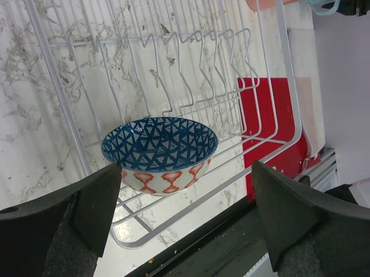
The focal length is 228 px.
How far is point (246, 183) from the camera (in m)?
0.449
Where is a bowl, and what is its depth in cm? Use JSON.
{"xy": [160, 153], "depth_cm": 28.3}
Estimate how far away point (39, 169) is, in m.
0.236
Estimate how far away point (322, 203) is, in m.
0.080
